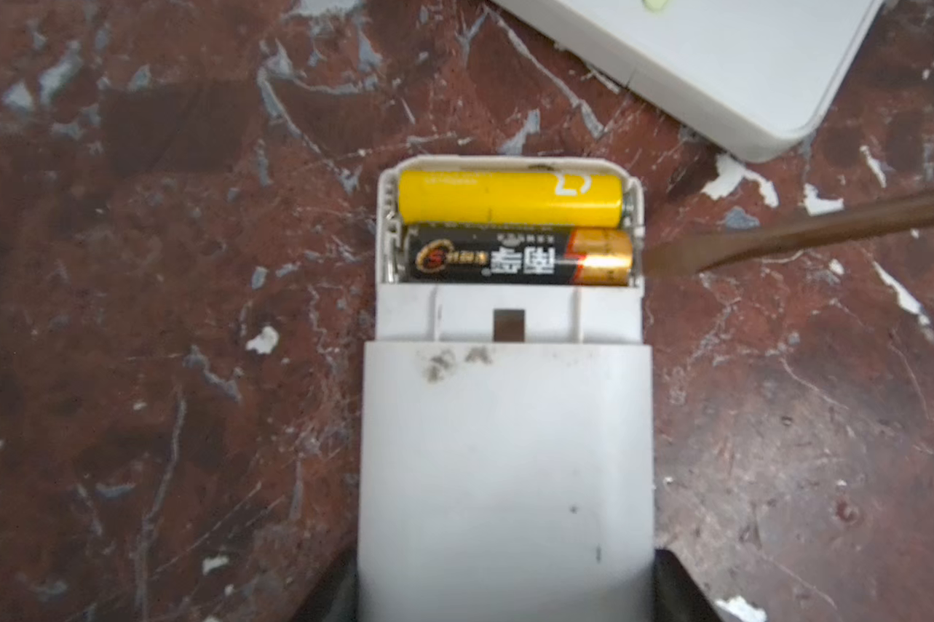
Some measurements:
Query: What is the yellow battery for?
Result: Powering small electronic devices
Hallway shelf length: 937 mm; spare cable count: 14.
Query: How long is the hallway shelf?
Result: 937 mm
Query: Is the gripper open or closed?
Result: Partly open, around the white device
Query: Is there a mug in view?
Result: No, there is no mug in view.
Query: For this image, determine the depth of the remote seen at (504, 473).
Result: 8.4 cm
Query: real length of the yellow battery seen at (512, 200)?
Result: 4.3 cm
